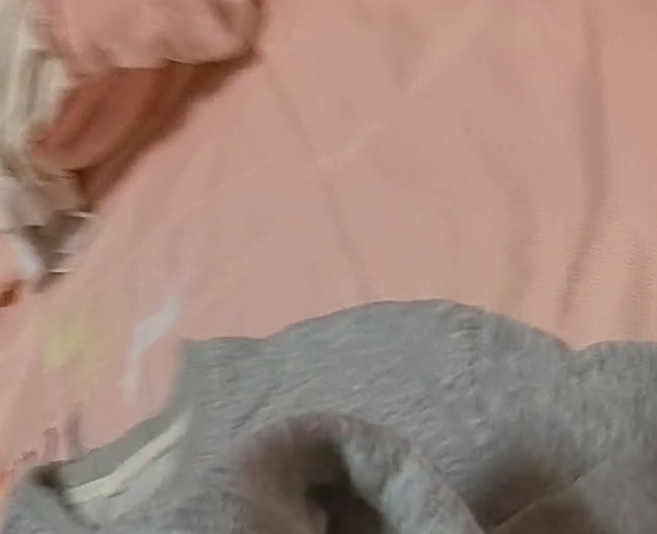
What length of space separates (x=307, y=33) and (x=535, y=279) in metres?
0.20

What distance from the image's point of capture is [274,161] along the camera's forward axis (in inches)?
11.75

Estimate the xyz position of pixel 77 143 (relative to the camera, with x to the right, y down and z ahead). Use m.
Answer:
(-0.162, -0.089, 0.390)

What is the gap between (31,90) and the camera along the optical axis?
320 mm

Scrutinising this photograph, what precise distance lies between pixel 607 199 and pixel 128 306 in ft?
0.88

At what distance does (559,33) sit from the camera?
0.648 feet

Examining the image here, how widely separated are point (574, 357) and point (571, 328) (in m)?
0.01

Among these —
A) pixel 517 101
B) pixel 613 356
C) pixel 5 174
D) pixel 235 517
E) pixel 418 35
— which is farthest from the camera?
pixel 5 174

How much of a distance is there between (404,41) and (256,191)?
10.3 cm

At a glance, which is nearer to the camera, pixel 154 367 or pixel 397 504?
pixel 397 504

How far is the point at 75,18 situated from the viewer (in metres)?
0.30

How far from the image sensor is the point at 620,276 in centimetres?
15.8

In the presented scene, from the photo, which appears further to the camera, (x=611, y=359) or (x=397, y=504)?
(x=611, y=359)

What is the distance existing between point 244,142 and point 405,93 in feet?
0.35

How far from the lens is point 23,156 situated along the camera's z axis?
1.182ft

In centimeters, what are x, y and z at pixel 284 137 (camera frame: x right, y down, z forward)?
(-1.9, -6.3, 30.0)

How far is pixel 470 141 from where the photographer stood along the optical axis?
0.21m

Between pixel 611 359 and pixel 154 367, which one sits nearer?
pixel 611 359

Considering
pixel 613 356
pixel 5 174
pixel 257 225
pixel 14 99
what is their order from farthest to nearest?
pixel 5 174 > pixel 14 99 > pixel 257 225 > pixel 613 356

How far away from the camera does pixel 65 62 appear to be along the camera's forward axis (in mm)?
308

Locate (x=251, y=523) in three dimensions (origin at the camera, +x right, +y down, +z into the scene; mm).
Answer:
(-9, 31, 70)

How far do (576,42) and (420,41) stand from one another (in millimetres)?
76

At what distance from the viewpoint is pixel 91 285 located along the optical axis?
38.8cm
